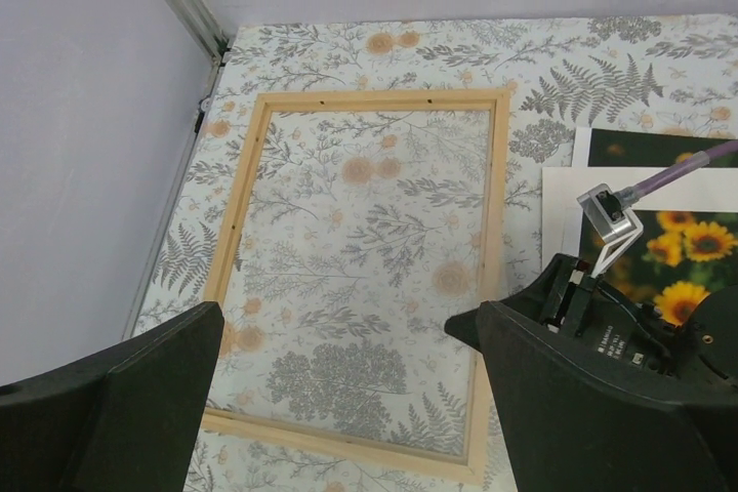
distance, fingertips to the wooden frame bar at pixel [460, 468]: 34.5cm.
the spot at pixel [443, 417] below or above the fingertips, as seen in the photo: Below.
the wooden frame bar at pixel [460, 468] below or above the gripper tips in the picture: Below.
